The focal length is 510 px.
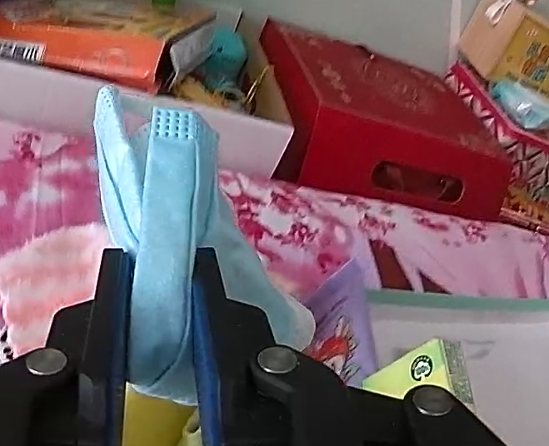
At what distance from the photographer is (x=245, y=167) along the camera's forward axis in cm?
47.8

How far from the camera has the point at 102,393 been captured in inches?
2.88

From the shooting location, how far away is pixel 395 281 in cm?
42.7

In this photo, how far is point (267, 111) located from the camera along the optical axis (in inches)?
21.20

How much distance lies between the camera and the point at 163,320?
0.111m

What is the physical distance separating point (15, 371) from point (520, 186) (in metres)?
0.840

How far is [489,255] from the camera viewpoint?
0.517 m

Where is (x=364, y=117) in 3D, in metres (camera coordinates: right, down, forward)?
(0.101, -0.111, 0.551)

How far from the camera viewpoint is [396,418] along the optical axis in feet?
0.257

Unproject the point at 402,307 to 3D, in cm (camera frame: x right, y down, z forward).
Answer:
(9.9, 6.6, 38.1)

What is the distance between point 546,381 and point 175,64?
43.7 centimetres

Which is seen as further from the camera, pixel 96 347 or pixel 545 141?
pixel 545 141

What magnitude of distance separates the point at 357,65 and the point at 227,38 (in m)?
0.184

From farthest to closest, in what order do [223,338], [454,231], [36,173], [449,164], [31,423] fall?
1. [449,164]
2. [454,231]
3. [36,173]
4. [223,338]
5. [31,423]

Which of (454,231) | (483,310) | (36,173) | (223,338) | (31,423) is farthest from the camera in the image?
(454,231)

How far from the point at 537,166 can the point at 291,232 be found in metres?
0.549

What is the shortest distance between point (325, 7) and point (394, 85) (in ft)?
0.539

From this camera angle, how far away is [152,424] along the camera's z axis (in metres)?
0.197

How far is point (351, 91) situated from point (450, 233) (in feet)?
0.670

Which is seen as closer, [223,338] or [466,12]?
[223,338]

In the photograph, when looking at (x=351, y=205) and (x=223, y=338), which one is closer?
(x=223, y=338)

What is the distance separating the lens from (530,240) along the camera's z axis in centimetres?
58.7

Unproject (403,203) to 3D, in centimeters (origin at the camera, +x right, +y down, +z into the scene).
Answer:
(15.8, -1.9, 61.2)
